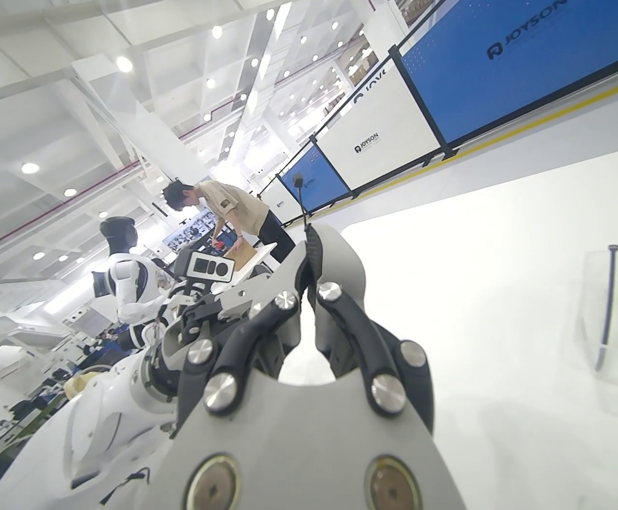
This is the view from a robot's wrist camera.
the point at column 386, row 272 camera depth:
42 cm
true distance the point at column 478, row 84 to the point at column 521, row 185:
203 cm
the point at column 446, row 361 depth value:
24 cm
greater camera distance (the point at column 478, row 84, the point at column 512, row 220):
The point at column 478, row 84
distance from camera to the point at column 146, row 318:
129 cm
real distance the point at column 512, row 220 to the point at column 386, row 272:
20 cm
